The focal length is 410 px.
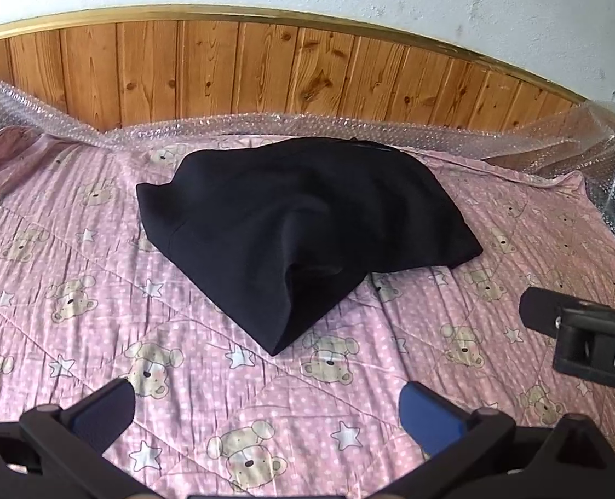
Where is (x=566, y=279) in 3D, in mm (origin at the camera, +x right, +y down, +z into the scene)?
(456, 40, 606)

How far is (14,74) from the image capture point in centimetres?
48.5

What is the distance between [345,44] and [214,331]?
489mm

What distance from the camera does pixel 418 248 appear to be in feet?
1.564

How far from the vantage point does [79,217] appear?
1.559ft

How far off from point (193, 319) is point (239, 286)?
0.059 metres

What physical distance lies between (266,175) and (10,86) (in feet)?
1.506

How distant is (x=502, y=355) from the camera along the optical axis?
0.422 metres

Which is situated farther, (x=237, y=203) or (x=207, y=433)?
(x=237, y=203)

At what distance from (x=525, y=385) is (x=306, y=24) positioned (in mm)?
577

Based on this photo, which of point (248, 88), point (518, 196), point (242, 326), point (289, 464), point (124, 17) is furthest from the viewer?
point (518, 196)

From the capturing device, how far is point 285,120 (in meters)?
0.673

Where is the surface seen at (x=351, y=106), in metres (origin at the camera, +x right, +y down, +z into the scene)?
(0.081, -0.251, 0.684)

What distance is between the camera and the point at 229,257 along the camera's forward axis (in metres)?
0.387

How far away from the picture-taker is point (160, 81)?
0.579 meters

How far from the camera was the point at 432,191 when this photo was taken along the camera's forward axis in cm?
53.1

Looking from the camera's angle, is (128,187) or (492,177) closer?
(128,187)
